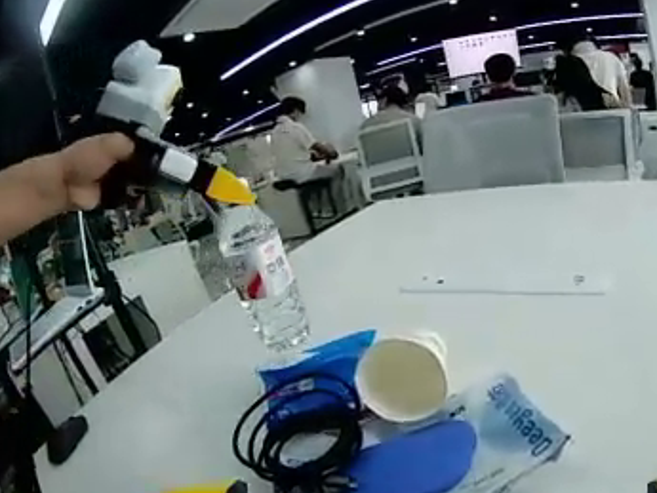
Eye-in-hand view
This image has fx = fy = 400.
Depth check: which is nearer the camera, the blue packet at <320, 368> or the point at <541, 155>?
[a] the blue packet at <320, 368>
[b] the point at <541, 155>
[a]

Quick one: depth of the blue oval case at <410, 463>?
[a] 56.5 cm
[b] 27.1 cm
[b]

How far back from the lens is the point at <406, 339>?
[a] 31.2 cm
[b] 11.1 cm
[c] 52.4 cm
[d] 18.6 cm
[a]

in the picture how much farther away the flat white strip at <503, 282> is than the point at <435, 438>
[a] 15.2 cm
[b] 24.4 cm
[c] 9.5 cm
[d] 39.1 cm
[b]

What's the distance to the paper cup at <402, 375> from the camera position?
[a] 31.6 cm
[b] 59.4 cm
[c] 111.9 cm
[a]

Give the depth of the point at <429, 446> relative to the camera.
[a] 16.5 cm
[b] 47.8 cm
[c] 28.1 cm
[c]

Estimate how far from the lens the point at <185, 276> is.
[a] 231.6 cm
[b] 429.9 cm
[a]

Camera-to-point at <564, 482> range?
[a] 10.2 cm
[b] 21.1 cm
[b]

